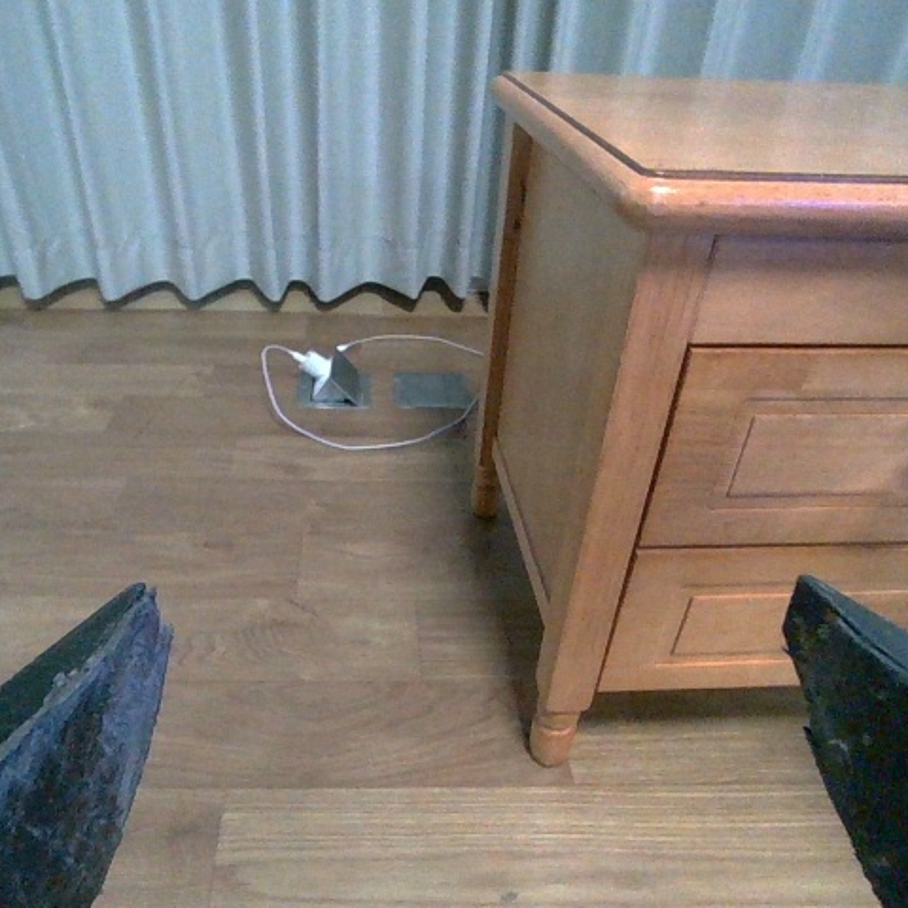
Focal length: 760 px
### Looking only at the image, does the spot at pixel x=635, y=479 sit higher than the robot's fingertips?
yes

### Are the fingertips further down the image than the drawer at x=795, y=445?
yes

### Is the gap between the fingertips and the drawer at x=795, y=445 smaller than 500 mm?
yes

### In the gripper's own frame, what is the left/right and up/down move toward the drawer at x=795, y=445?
235 mm to the right, then 147 mm down

